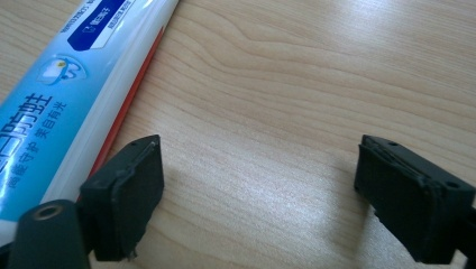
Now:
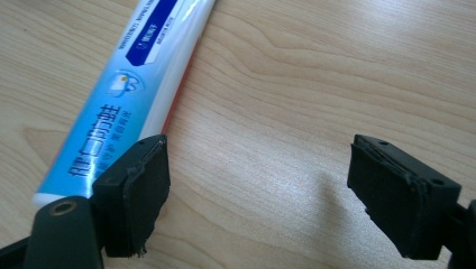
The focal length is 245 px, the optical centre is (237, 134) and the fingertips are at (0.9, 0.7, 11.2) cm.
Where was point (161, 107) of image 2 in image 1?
[110, 100]
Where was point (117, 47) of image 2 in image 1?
[59, 31]
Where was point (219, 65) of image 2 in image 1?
[186, 58]
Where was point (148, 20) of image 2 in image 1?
[101, 3]
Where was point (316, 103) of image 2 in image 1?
[293, 98]
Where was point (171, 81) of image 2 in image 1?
[125, 71]
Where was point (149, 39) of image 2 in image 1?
[99, 23]
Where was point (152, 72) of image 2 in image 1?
[98, 58]
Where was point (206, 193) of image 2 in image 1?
[164, 203]
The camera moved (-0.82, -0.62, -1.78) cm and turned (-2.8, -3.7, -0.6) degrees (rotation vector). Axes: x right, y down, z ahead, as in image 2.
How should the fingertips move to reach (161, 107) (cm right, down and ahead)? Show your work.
Same point in image 1: (110, 100)
Lens distortion: small
Without the rotation = (110, 100) rotated by (2.8, 3.7, 0.6) degrees = (129, 88)
Disparity in x = 129 - 161 = -32 px
Pixels from centre = 129 - 237 = -108 px
Depth = (focal length * move right - pixels from centre * move ahead) / disparity = (245 * (-0.82) - (-108) * (-1.78)) / (-32) = (-200.9 - 192.24) / (-32) = -393.14 / (-32) = 12.3 cm
Right of the camera = (x - centre x) * depth / focal length = (161 - 237) * 12.3 / 245 = -3.8 cm
Down from the camera = (y - centre y) * depth / focal length = (107 - 134) * 12.3 / 245 = -1.4 cm
From the fingertips = (right, down, depth) - fingertips = (-3.8, -1.4, 12.3) - (0.9, 0.7, 11.2) = (-4.7, -2.1, 1.1) cm
Between the fingers? no
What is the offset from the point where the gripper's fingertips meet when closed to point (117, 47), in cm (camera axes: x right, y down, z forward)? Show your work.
Same point in image 1: (59, 31)
Lens distortion: small
Without the rotation = (59, 31) rotated by (2.8, 3.7, 0.6) degrees = (80, 20)
Disparity in x = 80 - 117 = -37 px
Pixels from centre = 80 - 237 = -157 px
Depth = (focal length * move right - pixels from centre * move ahead) / disparity = (245 * (-0.82) - (-157) * (-1.78)) / (-37) = (-200.9 - 279.46) / (-37) = -480.36 / (-37) = 13.0 cm
Right of the camera = (x - centre x) * depth / focal length = (117 - 237) * 13.0 / 245 = -6.4 cm
Down from the camera = (y - centre y) * depth / focal length = (47 - 134) * 13.0 / 245 = -4.6 cm
From the fingertips = (right, down, depth) - fingertips = (-6.4, -4.6, 13.0) - (0.9, 0.7, 11.2) = (-7.3, -5.3, 1.8) cm
Between the fingers? no
